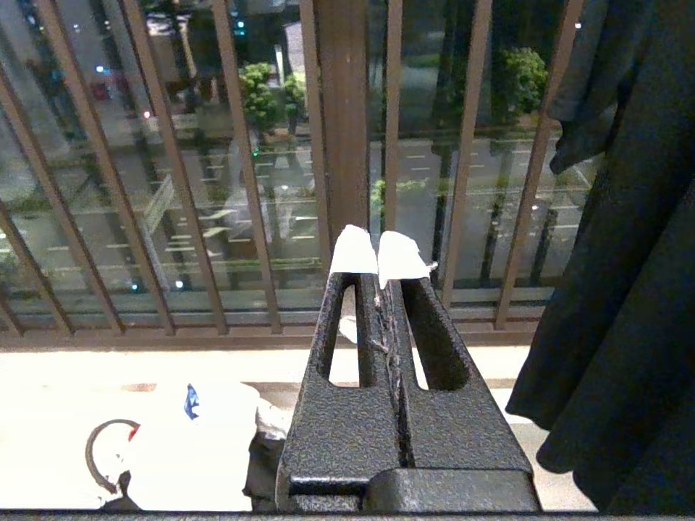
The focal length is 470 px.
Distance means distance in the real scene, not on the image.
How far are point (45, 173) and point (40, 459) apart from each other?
2.640 ft

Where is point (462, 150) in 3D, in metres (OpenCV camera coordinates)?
(0.187, -0.179, 0.774)

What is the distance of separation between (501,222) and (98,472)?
84.7cm

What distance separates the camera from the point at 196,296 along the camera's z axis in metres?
1.038

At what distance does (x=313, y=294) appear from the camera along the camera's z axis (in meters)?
1.041

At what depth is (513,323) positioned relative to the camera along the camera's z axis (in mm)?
1031

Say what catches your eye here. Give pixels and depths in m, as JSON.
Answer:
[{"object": "dark garment", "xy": [666, 289], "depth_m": 0.379}]

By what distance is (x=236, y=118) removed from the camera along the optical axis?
75.8 cm

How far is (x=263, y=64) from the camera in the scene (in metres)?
0.701

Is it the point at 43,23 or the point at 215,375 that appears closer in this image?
the point at 43,23

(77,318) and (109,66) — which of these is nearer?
(109,66)

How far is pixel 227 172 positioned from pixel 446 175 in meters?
0.379

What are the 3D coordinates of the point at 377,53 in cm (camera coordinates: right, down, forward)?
(4.4, -29.8, 68.4)

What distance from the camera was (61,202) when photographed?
2.825 feet

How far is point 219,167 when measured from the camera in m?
0.821

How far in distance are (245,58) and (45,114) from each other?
0.350 metres

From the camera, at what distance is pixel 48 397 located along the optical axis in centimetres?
116.1
